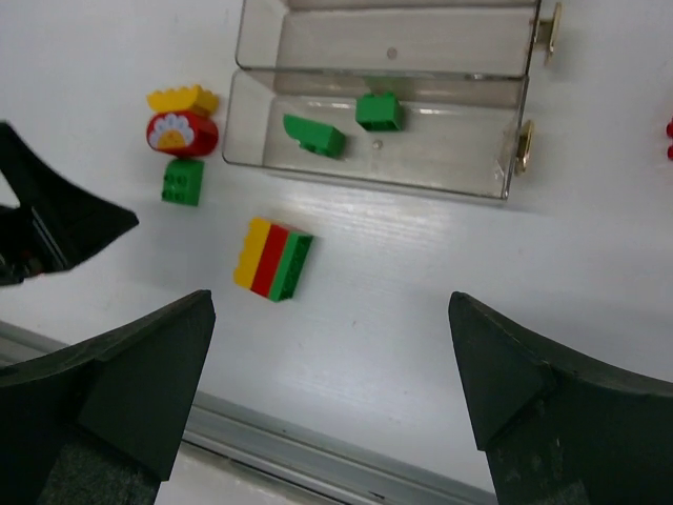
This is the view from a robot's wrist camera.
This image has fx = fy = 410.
Input: The small green plastic brick at (183,176) — how wide is it in reality? (in cm) A rough figure will do. Number only.
Output: 4
Input: Looking at this photo, what's the depth of the green lego at (321,139)? (in cm) A rough figure will do. Number only.
Output: 34
